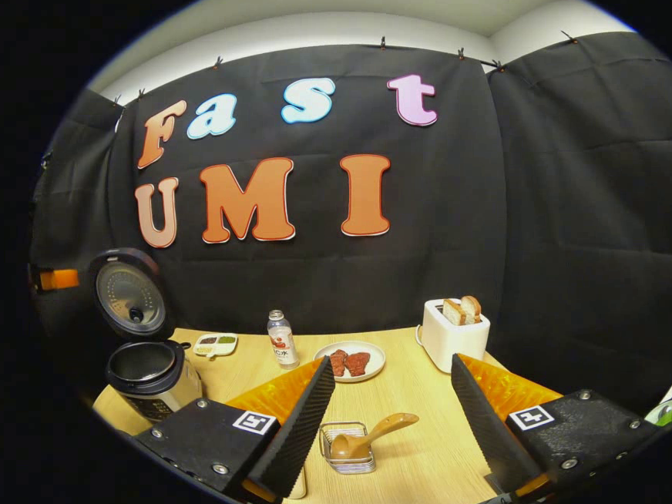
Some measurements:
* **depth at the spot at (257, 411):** 8 cm
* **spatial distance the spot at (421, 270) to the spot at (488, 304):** 36 cm
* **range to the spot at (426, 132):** 75 cm
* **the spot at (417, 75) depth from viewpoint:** 70 cm
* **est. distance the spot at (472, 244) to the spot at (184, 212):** 110 cm
